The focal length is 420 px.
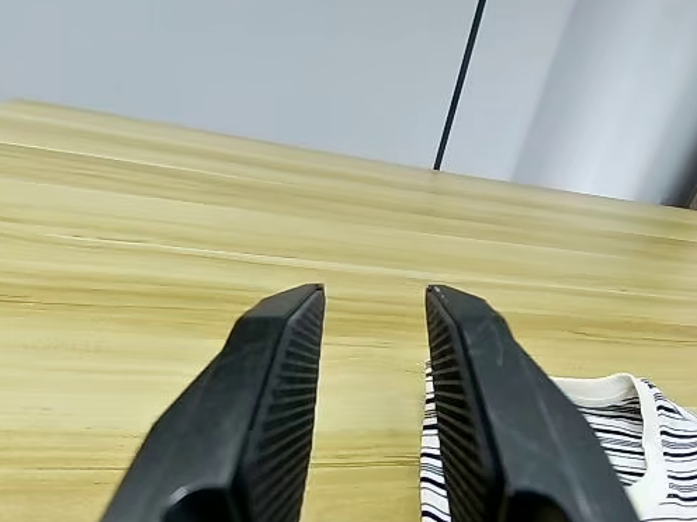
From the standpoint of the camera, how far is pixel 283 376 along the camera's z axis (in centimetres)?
6.5

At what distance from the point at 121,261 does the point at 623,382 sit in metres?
0.419

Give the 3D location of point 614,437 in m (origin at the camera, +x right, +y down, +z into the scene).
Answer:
(0.176, 0.117, 0.265)

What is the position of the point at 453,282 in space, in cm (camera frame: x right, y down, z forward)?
(11.7, 2.4, 46.3)

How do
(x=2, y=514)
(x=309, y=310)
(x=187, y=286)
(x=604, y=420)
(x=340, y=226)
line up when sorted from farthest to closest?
(x=340, y=226) > (x=187, y=286) > (x=604, y=420) > (x=2, y=514) > (x=309, y=310)

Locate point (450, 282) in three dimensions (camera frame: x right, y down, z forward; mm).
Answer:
(113, 24, 461)

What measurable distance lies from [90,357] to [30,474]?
0.085m

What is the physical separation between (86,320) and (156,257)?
100mm

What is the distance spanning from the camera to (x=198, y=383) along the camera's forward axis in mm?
63

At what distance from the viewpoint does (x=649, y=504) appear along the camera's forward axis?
0.737 feet

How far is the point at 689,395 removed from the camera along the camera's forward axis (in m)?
0.345

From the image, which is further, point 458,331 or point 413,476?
point 413,476

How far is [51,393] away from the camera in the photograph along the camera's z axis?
0.259 meters

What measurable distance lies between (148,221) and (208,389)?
453 millimetres

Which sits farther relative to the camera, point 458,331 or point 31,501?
point 31,501

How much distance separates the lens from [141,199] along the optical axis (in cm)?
51.5

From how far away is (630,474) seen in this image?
0.793 feet

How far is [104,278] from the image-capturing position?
0.366m

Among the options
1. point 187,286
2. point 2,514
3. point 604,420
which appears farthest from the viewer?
point 187,286

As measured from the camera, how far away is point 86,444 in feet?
0.770

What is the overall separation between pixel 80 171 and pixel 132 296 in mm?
294

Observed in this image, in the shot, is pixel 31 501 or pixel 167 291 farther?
pixel 167 291

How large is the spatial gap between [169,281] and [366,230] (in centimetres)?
25.4
